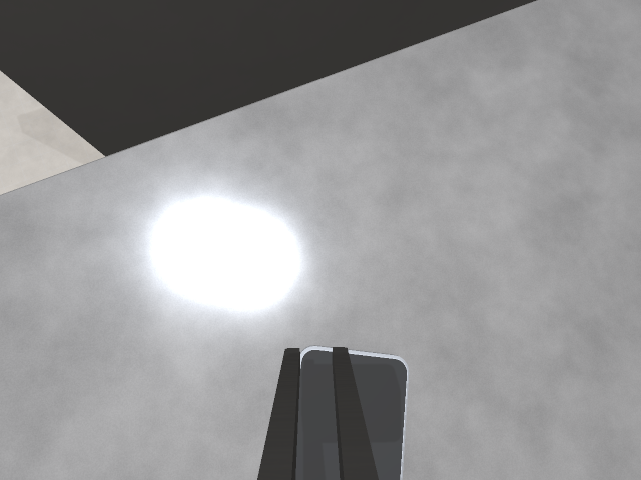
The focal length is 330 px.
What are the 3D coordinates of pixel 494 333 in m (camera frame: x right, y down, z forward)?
(0.118, 0.063, 0.223)

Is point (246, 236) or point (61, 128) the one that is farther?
point (61, 128)

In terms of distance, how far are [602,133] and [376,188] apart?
0.193m

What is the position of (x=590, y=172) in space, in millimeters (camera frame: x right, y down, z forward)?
(209, -52, 255)

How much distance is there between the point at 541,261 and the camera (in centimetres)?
23.7

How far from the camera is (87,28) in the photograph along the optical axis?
40.1cm

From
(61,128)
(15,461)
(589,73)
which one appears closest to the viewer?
(15,461)

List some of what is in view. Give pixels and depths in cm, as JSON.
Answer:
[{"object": "phone", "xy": [378, 407], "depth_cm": 20.0}]

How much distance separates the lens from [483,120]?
0.256 metres

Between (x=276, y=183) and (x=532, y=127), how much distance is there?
0.670ft

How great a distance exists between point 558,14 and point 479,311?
26.7 cm

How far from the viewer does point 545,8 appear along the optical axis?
11.16 inches

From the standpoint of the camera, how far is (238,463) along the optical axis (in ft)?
0.637

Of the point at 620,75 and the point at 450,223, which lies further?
the point at 620,75

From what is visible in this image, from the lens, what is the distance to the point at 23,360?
0.637 feet

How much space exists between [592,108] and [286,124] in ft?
0.811

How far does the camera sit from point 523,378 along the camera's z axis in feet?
0.720

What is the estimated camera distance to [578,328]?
0.230 metres
